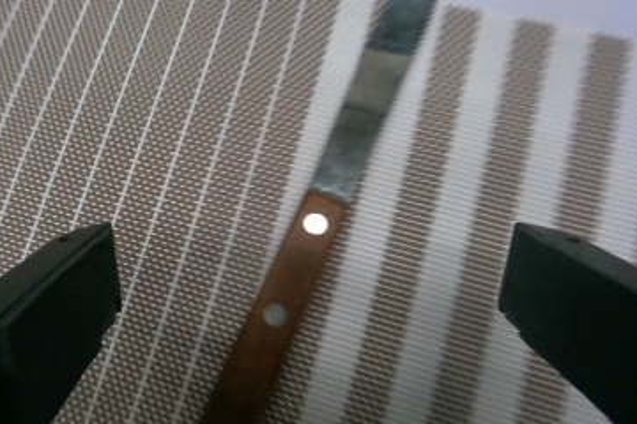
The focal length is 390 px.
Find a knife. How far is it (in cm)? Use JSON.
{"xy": [237, 401], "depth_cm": 10.7}
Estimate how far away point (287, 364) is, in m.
0.111
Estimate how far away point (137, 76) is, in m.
0.130
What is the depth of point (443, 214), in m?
0.114
